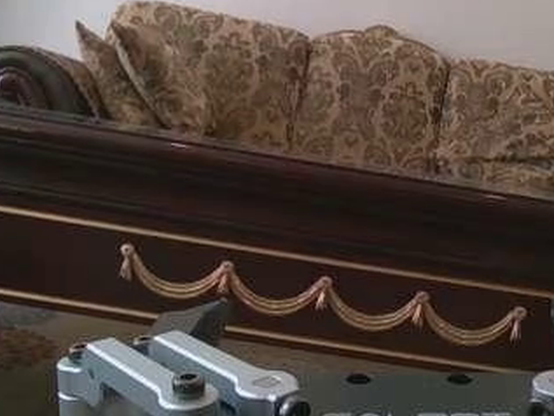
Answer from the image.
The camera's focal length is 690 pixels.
what is distance of the point at (0, 247) to the camera
Measure in meters. Return JSON. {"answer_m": 0.790}
what is distance of the point at (121, 245) to the camera
Measure in meters. Return JSON. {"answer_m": 0.776}
what is distance of the point at (539, 93) to the camera
Measure in meters. Return JSON. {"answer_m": 2.371}
what is distance of the point at (4, 334) to the camera
Measure in meters. Return JSON. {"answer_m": 1.601}
what is distance of the point at (495, 327) to the camera
Measure in meters. Return JSON. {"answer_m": 0.744}
